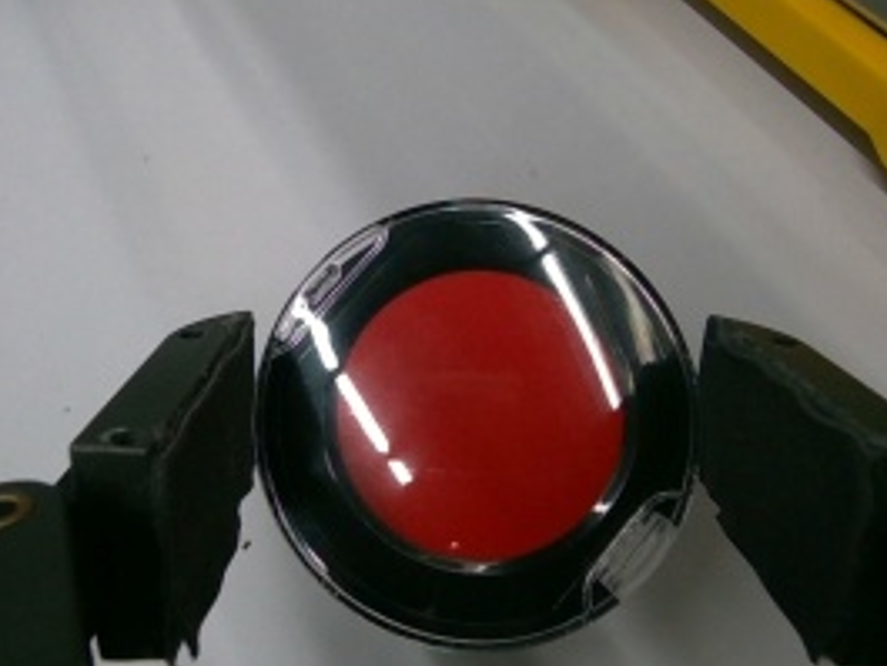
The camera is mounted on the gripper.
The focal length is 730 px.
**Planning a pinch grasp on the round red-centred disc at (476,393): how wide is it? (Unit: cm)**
3.3 cm

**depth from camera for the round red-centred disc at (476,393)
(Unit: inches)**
It's 3.4 in away.

